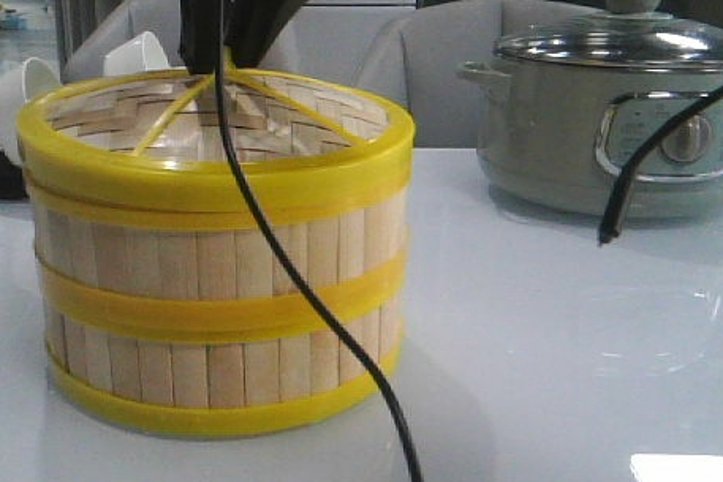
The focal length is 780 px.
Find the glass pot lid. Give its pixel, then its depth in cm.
(636, 30), 69.7 cm
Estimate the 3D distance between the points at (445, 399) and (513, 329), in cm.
10.5
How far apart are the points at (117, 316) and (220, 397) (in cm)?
6.5
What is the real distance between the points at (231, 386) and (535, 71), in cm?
44.9
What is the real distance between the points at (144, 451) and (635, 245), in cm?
47.2
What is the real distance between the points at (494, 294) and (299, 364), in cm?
23.1
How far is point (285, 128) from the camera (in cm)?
38.9
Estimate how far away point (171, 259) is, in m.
0.363
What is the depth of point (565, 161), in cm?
66.8
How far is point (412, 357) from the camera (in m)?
0.483
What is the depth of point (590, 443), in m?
0.402
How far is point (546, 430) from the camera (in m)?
0.411
